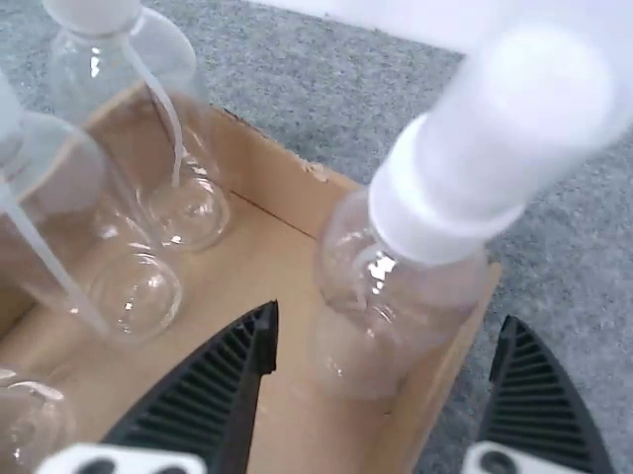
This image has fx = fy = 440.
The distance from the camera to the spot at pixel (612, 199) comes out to 8.9 in.
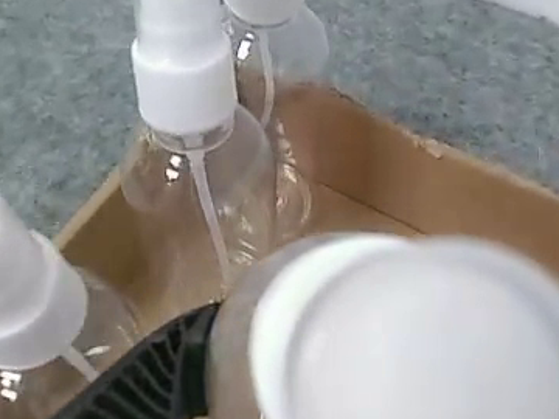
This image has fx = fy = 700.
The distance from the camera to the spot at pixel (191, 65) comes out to 7.4 in.
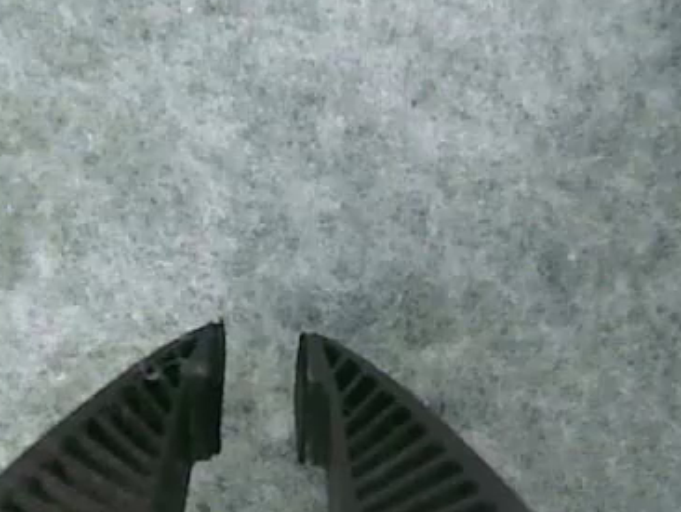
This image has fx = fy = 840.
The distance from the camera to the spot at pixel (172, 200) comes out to 5.6 in.
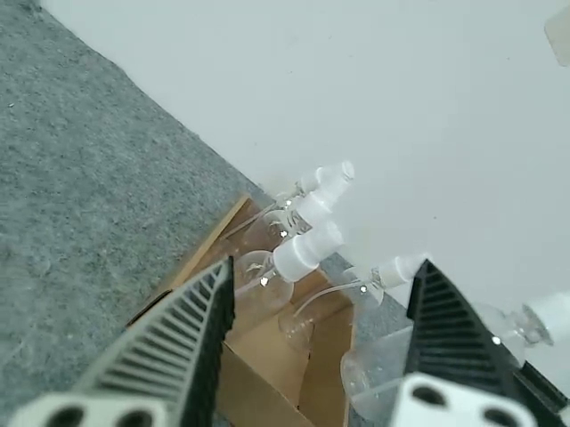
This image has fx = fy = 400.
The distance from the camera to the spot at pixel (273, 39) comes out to 19.5 in.
